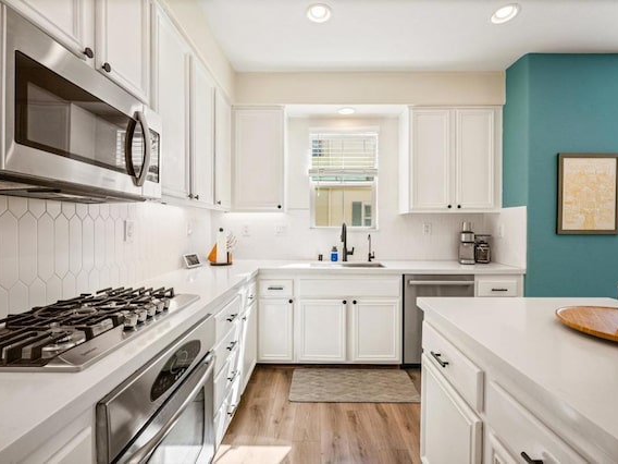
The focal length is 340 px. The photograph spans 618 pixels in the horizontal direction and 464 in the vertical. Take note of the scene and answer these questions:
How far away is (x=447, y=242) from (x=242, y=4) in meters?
2.71

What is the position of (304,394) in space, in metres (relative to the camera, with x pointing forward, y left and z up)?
(2.47, 0.03, -1.19)

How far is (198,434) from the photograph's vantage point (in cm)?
137

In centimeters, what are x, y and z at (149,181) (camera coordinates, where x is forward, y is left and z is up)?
(145, 67, 21)

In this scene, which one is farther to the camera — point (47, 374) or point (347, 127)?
point (347, 127)

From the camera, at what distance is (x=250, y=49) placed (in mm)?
2769

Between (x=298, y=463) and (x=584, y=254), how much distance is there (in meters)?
2.73

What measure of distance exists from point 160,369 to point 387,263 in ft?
8.40

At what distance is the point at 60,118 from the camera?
3.00 ft

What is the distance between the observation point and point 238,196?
3.19 meters

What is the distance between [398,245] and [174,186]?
2.29 meters

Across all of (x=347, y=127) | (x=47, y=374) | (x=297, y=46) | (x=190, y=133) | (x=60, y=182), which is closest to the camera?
(x=47, y=374)

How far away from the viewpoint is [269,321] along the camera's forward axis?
291cm

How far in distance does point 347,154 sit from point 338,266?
122 centimetres

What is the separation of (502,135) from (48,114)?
11.0 ft

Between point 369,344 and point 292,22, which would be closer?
point 292,22

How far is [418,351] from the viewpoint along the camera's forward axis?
2.86m

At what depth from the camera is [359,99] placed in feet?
10.2

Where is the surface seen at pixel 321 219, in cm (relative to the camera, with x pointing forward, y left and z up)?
(352, -13, 13)

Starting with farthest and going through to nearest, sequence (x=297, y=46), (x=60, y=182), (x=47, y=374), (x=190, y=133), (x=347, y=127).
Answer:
(x=347, y=127), (x=297, y=46), (x=190, y=133), (x=60, y=182), (x=47, y=374)

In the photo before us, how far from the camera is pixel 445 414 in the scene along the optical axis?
50.4 inches

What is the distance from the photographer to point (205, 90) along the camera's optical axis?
2.43m

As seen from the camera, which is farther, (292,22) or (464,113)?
(464,113)
